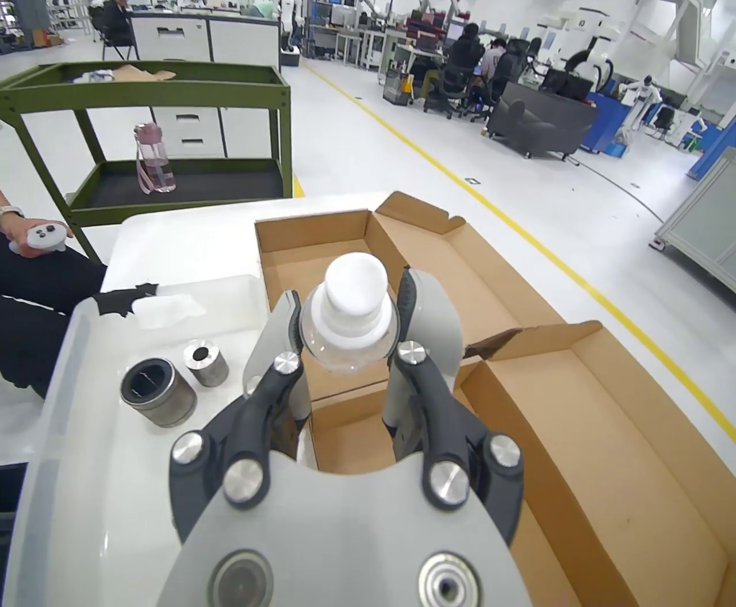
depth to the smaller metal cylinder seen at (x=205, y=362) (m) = 0.3
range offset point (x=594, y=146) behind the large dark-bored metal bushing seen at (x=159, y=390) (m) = 3.2
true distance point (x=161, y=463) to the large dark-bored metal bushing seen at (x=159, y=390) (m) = 0.1
